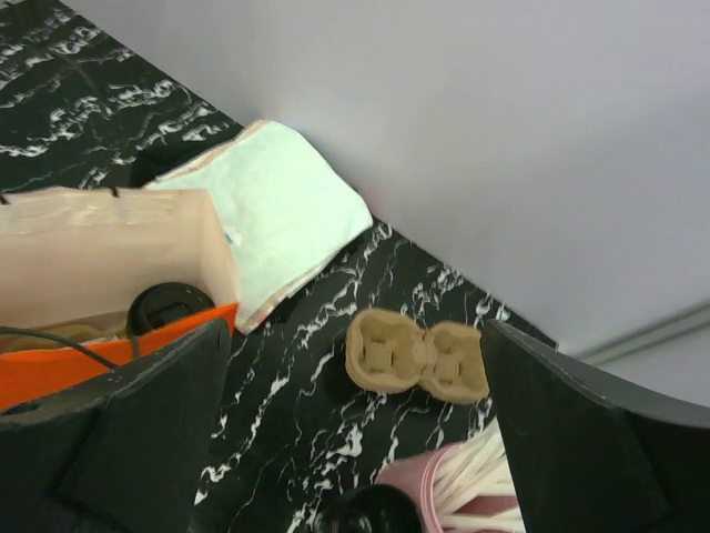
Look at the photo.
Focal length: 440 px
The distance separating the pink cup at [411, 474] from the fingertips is 38.5 centimetres.
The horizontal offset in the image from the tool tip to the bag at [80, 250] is 24.6 centimetres to the left.
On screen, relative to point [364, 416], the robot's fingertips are higher.
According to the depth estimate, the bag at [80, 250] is 38.4 centimetres from the camera.
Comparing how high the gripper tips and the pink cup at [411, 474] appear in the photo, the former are higher.
